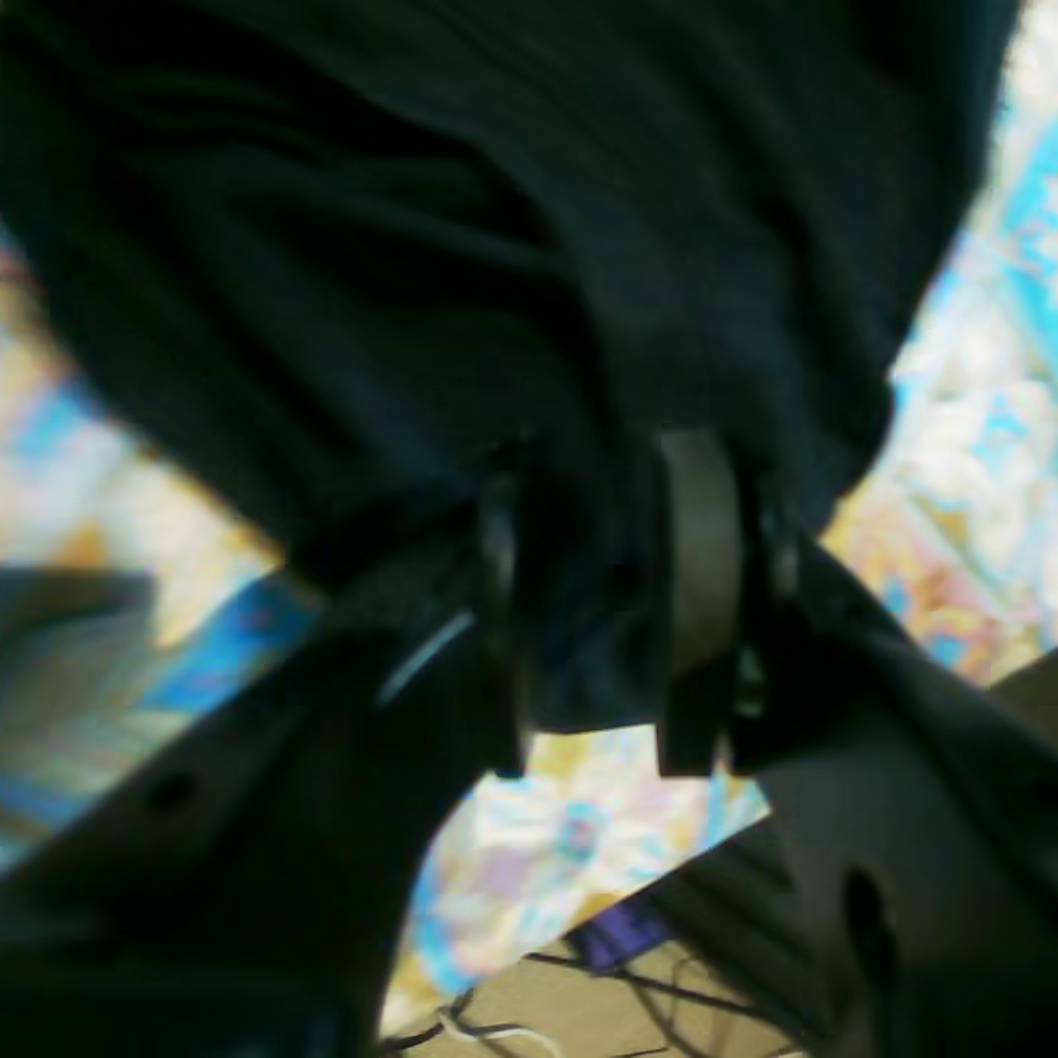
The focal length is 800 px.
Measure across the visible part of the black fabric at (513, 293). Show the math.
True size ≈ 20.8 cm
Opposite edges: (43, 293), (920, 293)
Apparent size = 920 − 43 = 877 px
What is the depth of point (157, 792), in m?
0.06
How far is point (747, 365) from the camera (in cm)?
20.0
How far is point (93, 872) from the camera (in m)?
0.05
